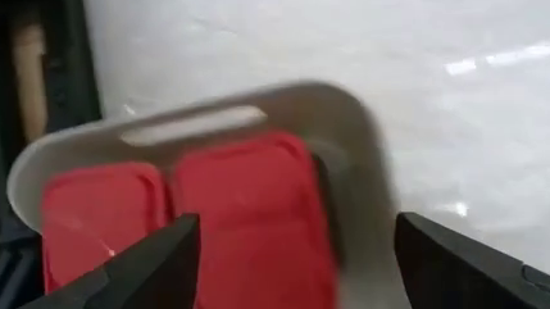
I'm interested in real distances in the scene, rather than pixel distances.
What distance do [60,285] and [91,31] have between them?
163 mm

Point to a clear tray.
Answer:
(362,141)

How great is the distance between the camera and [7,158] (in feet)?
0.765

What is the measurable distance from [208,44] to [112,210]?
124mm

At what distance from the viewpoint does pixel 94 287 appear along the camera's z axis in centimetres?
6.5

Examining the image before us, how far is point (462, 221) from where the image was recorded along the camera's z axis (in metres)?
0.202

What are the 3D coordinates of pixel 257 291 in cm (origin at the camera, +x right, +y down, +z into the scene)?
(-0.6, 4.4, 13.2)

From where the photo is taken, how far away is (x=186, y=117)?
15.1cm

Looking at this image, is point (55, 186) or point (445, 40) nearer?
point (55, 186)

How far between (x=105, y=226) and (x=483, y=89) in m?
0.181

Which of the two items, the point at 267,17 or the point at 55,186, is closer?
the point at 55,186

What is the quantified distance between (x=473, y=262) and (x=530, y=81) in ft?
0.529

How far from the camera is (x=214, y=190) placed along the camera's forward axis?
137mm

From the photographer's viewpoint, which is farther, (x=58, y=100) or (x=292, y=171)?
(x=58, y=100)

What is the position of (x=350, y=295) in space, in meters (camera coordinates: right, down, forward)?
(0.037, 0.070, 0.207)

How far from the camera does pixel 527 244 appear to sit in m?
0.196

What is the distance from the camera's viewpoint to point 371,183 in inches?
8.27

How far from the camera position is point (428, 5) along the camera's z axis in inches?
8.37
